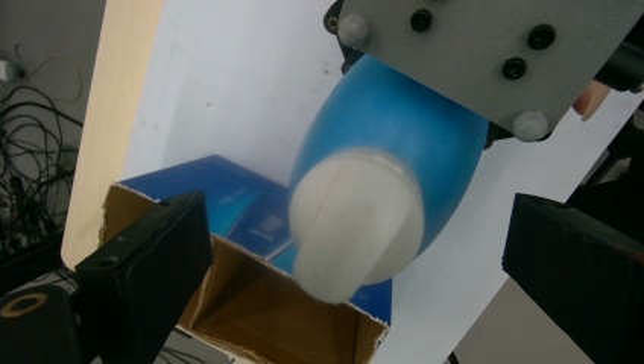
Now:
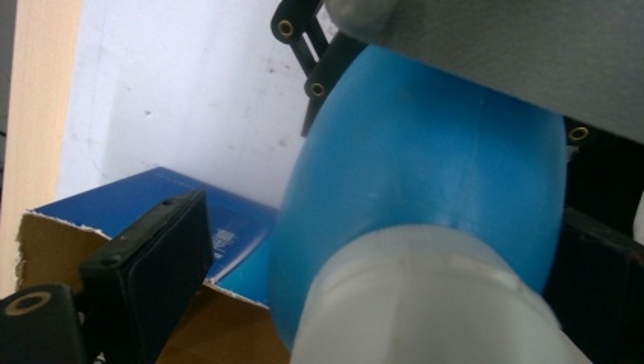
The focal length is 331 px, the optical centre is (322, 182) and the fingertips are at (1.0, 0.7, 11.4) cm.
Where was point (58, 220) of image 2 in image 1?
[138, 193]
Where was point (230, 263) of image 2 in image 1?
[280, 245]
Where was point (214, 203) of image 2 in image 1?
[264, 192]
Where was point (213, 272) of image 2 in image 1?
[265, 252]
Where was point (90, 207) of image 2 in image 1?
[161, 184]
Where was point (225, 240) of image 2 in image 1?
[275, 225]
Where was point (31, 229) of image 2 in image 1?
[114, 199]
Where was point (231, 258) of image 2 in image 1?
[281, 241]
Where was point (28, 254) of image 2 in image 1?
[109, 220]
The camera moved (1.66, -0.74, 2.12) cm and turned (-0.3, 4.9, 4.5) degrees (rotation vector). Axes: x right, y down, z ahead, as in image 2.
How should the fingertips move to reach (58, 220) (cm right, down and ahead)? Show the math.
In image 1: (138, 193)
Lens distortion: small
Corrected for the turn = (138, 193) rotated by (0.3, -4.9, -4.5) degrees = (101, 208)
Parallax in x = 101 - 58 = 43 px
Pixels from centre = 101 - 322 = -221 px
Depth = (focal length × move right - pixels from centre × move ahead) / parallax = (331 × 1.66 - (-221) × 2.12) / 43 = (549.46 - (-468.52)) / 43 = 1017.98 / 43 = 23.7 cm
Right of the camera ≈ -19.1 cm
Down from the camera ≈ 2.8 cm
Offset = (right, down, depth) - fingertips = (-19.1, 2.8, 23.7) - (1.0, 0.7, 11.4) = (-20.1, 2.1, 12.3) cm
Between the fingers? no
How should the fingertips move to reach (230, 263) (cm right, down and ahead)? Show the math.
In image 1: (280, 245)
Lens distortion: small
Corrected for the turn = (280, 245) rotated by (0.3, -4.9, -4.5) degrees = (256, 248)
Parallax in x = 256 - 230 = 26 px
Pixels from centre = 256 - 322 = -66 px
Depth = (focal length × move right - pixels from centre × move ahead) / parallax = (331 × 1.66 - (-66) × 2.12) / 26 = (549.46 - (-139.92)) / 26 = 689.38 / 26 = 26.5 cm
Right of the camera = (x - centre x) × depth / focal length = (230 - 322) × 26.5 / 331 = -7.4 cm
Down from the camera = (y - centre y) × depth / focal length = (263 - 182) × 26.5 / 331 = 6.5 cm
Offset = (right, down, depth) - fingertips = (-7.4, 6.5, 26.5) - (1.0, 0.7, 11.4) = (-8.4, 5.8, 15.1) cm
Between the fingers? no
